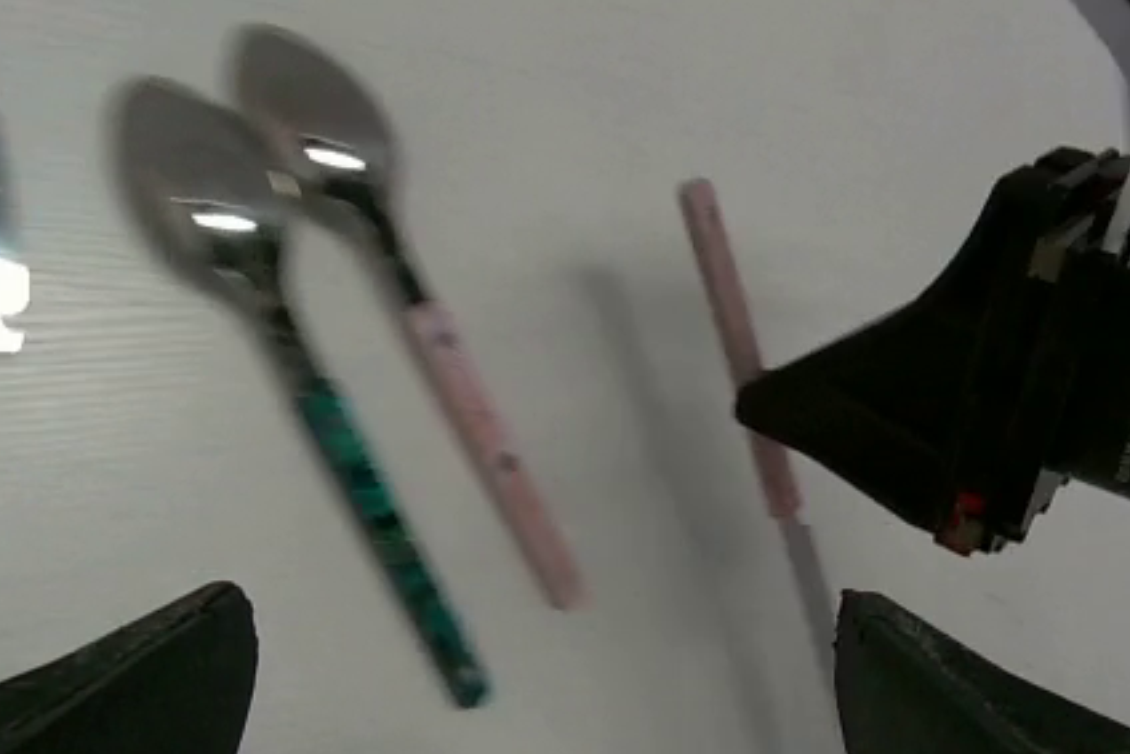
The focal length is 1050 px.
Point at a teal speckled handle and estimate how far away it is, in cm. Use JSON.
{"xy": [326, 414], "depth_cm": 31.6}
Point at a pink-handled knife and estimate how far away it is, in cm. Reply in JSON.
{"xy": [707, 230], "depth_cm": 37.5}
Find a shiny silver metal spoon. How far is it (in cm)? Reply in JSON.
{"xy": [203, 190], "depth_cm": 29.8}
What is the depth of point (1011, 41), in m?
0.562
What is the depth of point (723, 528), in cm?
41.3
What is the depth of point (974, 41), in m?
0.540
